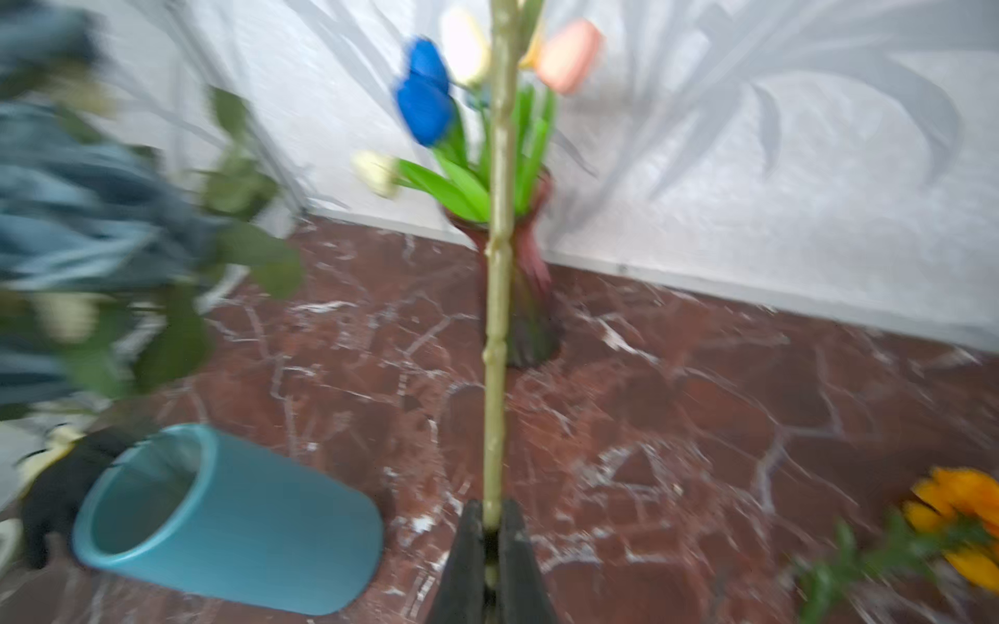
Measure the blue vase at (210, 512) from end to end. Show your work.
Actual size ≈ 22.3 cm
Endpoints: (96, 481), (379, 559)
Size in the image = √((379 − 96)² + (559 − 481)²) = 294 px
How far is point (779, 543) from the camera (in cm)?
29.8
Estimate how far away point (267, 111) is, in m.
0.645
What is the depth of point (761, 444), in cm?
34.5
